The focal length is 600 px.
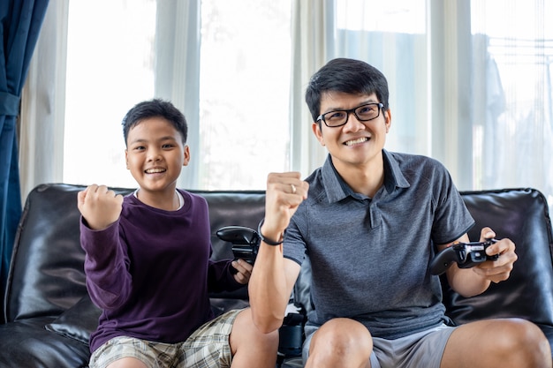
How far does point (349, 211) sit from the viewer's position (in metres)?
1.66

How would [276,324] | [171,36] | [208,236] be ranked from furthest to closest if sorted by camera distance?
[171,36], [208,236], [276,324]

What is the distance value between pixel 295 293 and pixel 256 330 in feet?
1.75

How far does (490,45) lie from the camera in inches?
106

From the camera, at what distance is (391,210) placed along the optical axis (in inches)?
65.6

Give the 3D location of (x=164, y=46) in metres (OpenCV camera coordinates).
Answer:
(-0.47, -0.59, 2.57)

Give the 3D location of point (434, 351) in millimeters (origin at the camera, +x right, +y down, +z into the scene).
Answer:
(390, 415, 1494)

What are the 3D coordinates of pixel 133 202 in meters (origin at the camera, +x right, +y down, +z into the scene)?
(-0.40, 0.05, 1.70)

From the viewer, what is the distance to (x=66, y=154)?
8.35 ft

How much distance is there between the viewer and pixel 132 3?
2.56m

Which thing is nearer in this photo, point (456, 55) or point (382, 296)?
point (382, 296)

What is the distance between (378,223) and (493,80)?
1.39m

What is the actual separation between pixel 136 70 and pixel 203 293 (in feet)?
4.05

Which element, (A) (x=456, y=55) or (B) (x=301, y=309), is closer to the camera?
(B) (x=301, y=309)

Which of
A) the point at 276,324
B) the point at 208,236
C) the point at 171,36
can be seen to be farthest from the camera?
the point at 171,36

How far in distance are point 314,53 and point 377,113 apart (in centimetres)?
102

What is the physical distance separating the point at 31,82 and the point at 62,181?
1.40 ft

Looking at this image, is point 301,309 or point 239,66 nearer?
point 301,309

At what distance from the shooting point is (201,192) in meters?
2.16

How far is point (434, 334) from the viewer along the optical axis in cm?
155

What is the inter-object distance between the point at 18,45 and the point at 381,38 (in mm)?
1499

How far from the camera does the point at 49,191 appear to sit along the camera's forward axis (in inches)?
84.8

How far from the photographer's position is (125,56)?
256 centimetres
